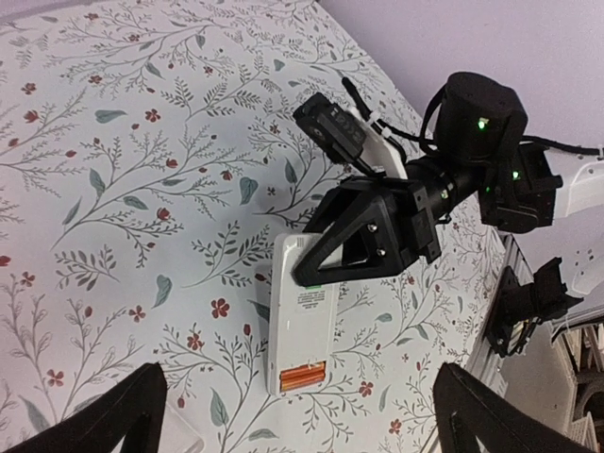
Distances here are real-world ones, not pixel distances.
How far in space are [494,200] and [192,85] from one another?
335mm

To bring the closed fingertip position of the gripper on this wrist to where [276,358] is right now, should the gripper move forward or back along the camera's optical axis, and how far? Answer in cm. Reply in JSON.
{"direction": "forward", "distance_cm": 14.0}

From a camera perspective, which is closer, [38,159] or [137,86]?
[38,159]

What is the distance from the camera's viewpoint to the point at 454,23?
0.508 metres

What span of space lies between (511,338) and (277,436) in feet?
1.398

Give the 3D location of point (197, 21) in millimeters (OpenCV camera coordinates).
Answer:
(-145, -287, 385)

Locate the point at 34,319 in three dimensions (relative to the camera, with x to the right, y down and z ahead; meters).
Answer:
(-0.193, 0.071, 0.172)

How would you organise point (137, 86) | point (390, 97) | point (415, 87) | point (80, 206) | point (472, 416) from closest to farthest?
point (472, 416) → point (80, 206) → point (137, 86) → point (390, 97) → point (415, 87)

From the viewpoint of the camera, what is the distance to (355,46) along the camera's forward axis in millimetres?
595

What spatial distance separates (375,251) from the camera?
0.757 ft

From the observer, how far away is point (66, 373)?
0.171 m

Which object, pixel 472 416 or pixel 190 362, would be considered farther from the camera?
pixel 190 362

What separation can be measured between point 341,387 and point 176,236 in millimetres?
205

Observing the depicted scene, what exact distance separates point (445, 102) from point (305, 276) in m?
0.170

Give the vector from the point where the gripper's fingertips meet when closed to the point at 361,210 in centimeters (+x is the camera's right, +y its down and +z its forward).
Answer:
(4.2, -6.0, 12.1)

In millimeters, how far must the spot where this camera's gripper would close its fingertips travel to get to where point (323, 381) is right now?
205

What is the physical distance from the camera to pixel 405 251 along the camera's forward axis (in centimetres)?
23.0

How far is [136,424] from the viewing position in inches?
3.03

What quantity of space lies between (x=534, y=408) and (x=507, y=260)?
1.039 feet

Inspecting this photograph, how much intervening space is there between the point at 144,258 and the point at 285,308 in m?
0.119

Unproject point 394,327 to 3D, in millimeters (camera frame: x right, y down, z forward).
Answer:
(109, 121, 342)

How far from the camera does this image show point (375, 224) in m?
0.219

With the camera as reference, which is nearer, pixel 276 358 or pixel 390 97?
pixel 276 358

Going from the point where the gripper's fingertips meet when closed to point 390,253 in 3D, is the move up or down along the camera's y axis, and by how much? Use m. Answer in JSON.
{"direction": "up", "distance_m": 0.030}

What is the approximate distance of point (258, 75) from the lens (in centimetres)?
39.5

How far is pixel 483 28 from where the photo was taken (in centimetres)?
47.6

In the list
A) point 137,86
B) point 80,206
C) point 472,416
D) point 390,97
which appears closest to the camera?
point 472,416
